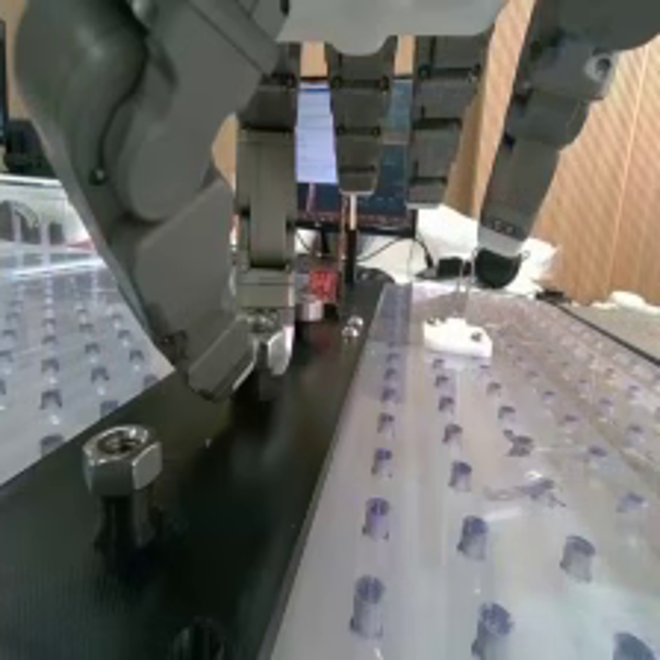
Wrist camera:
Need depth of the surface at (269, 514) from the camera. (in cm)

8.8 centimetres

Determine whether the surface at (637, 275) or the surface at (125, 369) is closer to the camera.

the surface at (125, 369)

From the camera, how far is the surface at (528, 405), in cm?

16.8 centimetres

